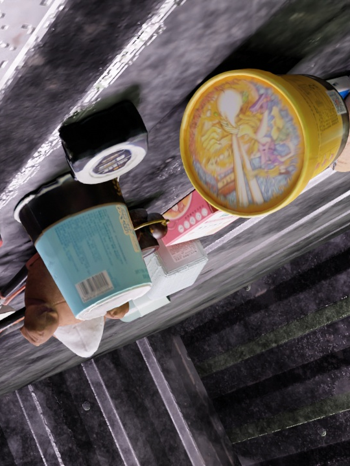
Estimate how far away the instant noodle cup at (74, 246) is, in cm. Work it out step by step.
Endpoints: (57, 178), (124, 303)
Physical size: about 13.7 cm
Apparent size = sqrt((124 - 57)^2 + (303 - 178)^2) = 142 px
Focal length: about 590 px
Distance = focal length * physical size / apparent size = 590 * 13.7 / 142 = 56.9 cm
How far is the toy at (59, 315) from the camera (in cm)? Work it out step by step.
Endpoints: (26, 262), (124, 316)
Physical size: about 13.1 cm
Apparent size = sqrt((124 - 26)^2 + (316 - 262)^2) = 112 px
Distance = focal length * physical size / apparent size = 590 * 13.1 / 112 = 69.0 cm
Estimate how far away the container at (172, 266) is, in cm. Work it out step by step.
Endpoints: (144, 259), (207, 259)
Physical size: about 10.1 cm
Apparent size = 207 - 144 = 63 px
Distance = focal length * physical size / apparent size = 590 * 10.1 / 63 = 94.6 cm
